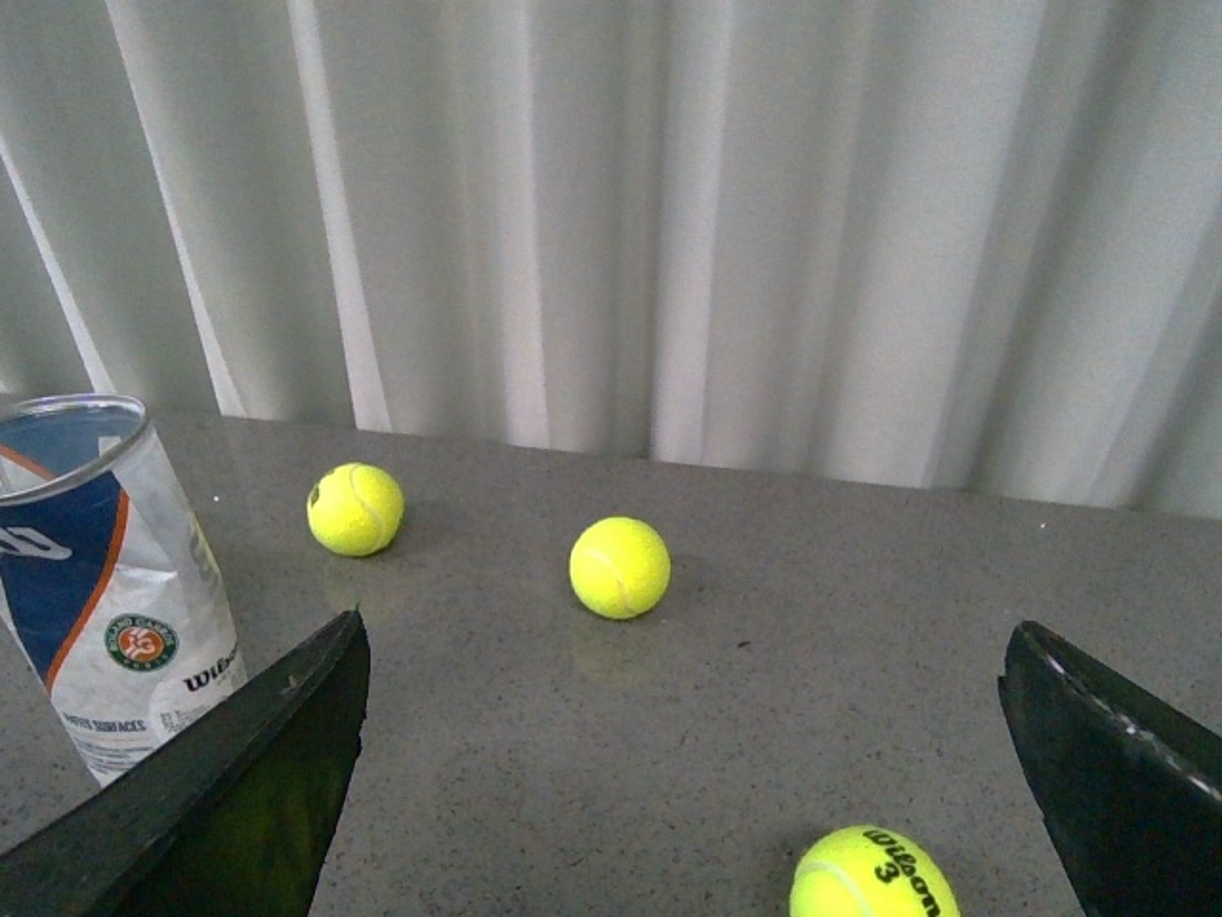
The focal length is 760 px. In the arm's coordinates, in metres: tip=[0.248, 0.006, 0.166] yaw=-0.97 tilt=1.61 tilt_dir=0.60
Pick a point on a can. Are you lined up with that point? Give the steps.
Can: pixel (115, 575)
Where the gripper would land if lowered straight down: below the image
Error right in the image ≈ -0.202 m
Error up in the image ≈ 0.158 m
Image right, in the arm's axes = (cos(yaw), sin(yaw)) = (cos(-0.97), sin(-0.97)) = (0.565, -0.825)
Image up, in the arm's axes = (-sin(yaw), cos(yaw)) = (0.825, 0.565)
Move = error right × image right + error up × image up = -0.202 × (0.565, -0.825) + 0.158 × (0.825, 0.565) = (0.016, 0.256) m
New position = tip + move = (0.248, 0.006) + (0.016, 0.256) = (0.264, 0.262) m
Distance to move = √(0.016² + 0.256²) = 0.256 m
Lined up (within 0.02 m)? 0.256 ≥ 0.02, so no
